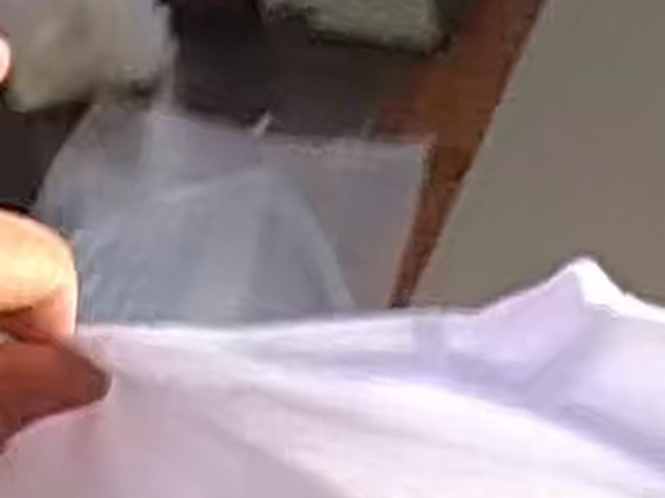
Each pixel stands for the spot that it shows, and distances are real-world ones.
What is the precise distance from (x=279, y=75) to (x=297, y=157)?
6.25 inches

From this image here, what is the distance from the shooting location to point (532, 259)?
0.733 metres

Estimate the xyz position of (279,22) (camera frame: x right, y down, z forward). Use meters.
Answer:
(-0.040, -0.173, 1.210)

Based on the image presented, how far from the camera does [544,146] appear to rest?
0.738 metres

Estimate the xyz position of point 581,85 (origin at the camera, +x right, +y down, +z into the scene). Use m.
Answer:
(0.118, -0.078, 0.738)

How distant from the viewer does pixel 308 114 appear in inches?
48.12

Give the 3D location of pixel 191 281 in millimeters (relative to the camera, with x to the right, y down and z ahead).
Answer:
(-96, 22, 1083)

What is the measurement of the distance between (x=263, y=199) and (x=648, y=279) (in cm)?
41.4

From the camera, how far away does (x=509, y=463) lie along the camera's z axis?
10.34 inches

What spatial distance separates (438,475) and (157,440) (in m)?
0.074

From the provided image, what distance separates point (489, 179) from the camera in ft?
2.437

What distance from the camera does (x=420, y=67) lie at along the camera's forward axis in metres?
1.201

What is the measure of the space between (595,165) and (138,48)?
1.702ft

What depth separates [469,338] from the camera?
11.19 inches

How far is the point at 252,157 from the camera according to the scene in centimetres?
108.7

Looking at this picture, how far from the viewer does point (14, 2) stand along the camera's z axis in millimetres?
1115

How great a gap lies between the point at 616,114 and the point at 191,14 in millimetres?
555
